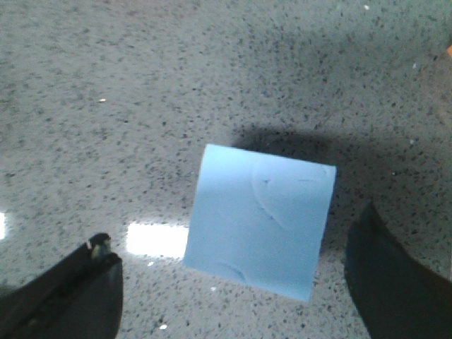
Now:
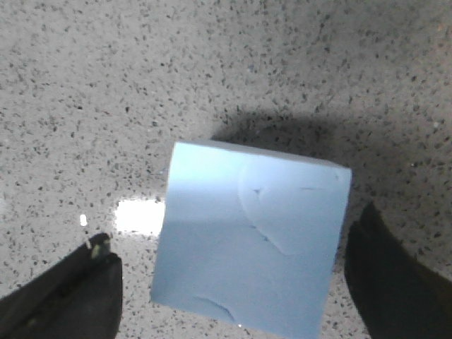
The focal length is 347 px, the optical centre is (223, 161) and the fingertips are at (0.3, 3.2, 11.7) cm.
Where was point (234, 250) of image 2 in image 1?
[247, 226]
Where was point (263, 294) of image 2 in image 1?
[268, 260]
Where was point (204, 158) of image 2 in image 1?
[228, 156]
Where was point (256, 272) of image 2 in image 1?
[263, 243]
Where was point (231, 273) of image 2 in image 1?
[244, 244]
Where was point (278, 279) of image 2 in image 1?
[279, 249]
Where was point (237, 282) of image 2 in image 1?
[249, 251]
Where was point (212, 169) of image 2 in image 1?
[233, 164]
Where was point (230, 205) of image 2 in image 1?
[245, 192]
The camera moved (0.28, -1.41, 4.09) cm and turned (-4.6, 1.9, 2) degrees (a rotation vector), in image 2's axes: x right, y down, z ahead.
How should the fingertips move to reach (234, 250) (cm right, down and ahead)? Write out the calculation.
In image 1: (247, 226)
Lens distortion: small
With the camera's turn undone = (247, 226) rotated by (4.6, -1.9, -2) degrees = (237, 197)
Parallax in y = 197 − 250 = -53 px
Pixels from centre = 197 − 161 = 36 px
Depth = (focal length × move down − pixels from centre × move ahead) ÷ parallax = (347 × (-1.41) − 36 × 4.09) ÷ (-53) = (-489.27 − 147.24) ÷ (-53) = -636.51 ÷ (-53) = 12.0 cm
Right of the camera = (x − centre x) × depth ÷ focal length = (234 − 223) × 12.0 ÷ 347 = 0.4 cm
Down from the camera = (y − centre y) × depth ÷ focal length = (250 − 161) × 12.0 ÷ 347 = 3.1 cm
Offset = (right, down, depth) − fingertips = (0.4, 3.1, 12.0) − (0.3, 3.2, 11.7) = (0.1, -0.1, 0.3) cm
Is that point where the fingertips would close? yes
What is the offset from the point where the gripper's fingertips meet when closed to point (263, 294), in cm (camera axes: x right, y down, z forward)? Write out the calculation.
In image 1: (268, 260)
Lens distortion: small
With the camera's turn undone = (268, 260) rotated by (4.6, -1.9, -2) degrees = (258, 229)
Parallax in y = 229 − 294 = -65 px
Pixels from centre = 229 − 161 = 68 px
Depth = (focal length × move down − pixels from centre × move ahead) ÷ parallax = (347 × (-1.41) − 68 × 4.09) ÷ (-65) = (-489.27 − 278.12) ÷ (-65) = -767.39 ÷ (-65) = 11.8 cm
Right of the camera = (x − centre x) × depth ÷ focal length = (263 − 223) × 11.8 ÷ 347 = 1.4 cm
Down from the camera = (y − centre y) × depth ÷ focal length = (294 − 161) × 11.8 ÷ 347 = 4.5 cm
Offset = (right, down, depth) − fingertips = (1.4, 4.5, 11.8) − (0.3, 3.2, 11.7) = (1.1, 1.3, 0.1) cm
Is that point where the fingertips would close? maybe
